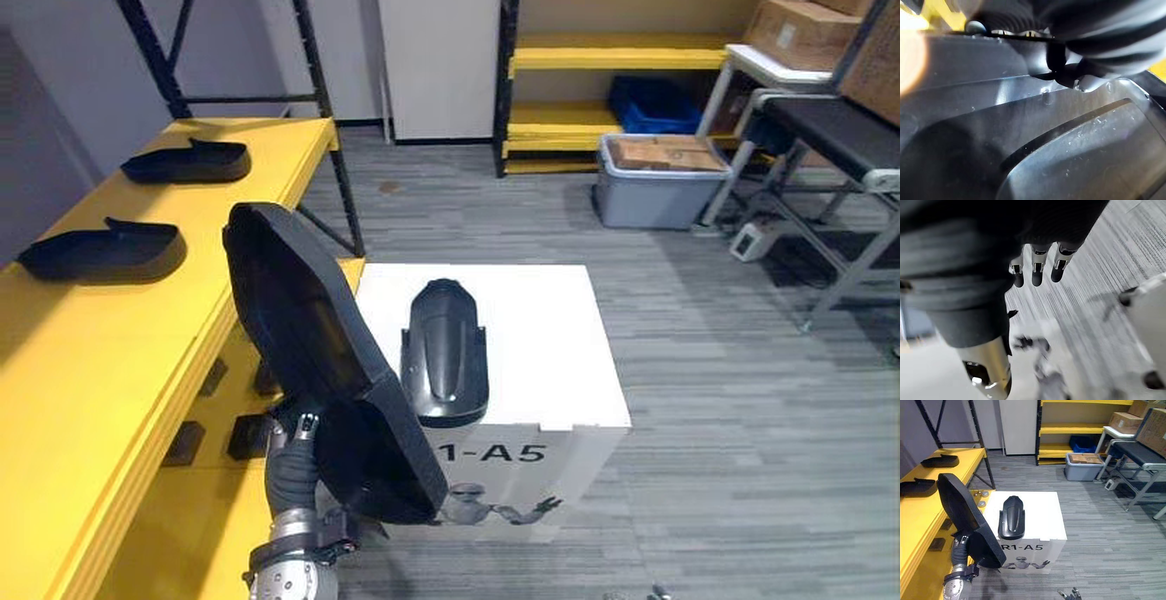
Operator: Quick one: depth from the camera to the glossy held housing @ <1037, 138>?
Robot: 10.9 cm
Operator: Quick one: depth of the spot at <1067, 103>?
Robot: 13.2 cm
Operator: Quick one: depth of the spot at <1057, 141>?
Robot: 11.1 cm
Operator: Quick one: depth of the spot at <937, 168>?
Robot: 8.4 cm
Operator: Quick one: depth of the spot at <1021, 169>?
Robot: 9.4 cm
